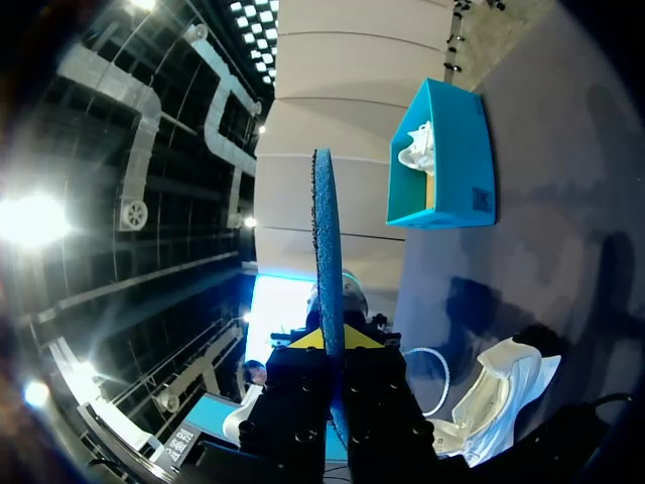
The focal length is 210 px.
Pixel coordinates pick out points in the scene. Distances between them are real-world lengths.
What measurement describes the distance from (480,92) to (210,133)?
511.8 cm

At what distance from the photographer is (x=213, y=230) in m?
4.660

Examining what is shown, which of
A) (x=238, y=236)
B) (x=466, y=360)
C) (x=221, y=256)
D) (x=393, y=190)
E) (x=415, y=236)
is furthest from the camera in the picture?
(x=238, y=236)

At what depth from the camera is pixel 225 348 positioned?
16.955 ft

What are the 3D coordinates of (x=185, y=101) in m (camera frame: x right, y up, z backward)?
(-3.185, 3.091, -2.783)

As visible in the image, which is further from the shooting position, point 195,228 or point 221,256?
point 221,256

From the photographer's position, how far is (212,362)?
4667 mm

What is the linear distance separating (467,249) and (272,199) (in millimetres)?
1754

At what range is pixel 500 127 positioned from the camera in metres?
0.269

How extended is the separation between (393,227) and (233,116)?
16.543 ft

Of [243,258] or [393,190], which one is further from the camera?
[243,258]

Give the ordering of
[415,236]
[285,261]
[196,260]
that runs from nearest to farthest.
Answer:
[415,236] → [285,261] → [196,260]

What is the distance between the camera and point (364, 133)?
5.667ft

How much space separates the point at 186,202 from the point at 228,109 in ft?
8.270

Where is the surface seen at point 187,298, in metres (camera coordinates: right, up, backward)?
(-3.424, -1.167, -3.897)

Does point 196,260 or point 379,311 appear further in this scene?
point 196,260

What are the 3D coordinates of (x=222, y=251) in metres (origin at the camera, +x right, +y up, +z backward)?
(-3.088, -0.093, -5.117)

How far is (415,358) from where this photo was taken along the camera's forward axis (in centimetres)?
61.5

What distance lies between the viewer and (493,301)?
1.003 ft

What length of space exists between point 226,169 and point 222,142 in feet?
2.539

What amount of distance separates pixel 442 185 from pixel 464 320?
0.974 feet

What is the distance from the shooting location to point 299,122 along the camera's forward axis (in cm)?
174.4

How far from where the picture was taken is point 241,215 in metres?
5.519
